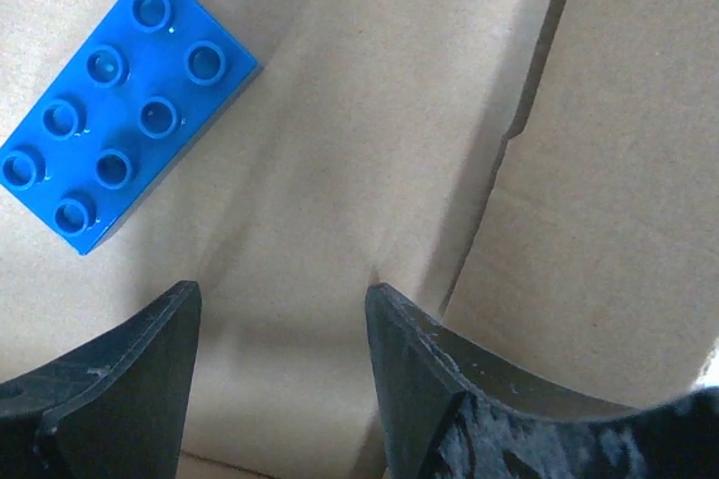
[request] In a straight line, how far is the small blue brick at (155, 72) from the fingertips? Answer in a sentence.
[reply] Right now, the small blue brick at (155, 72) is 6.6 cm from the gripper tips.
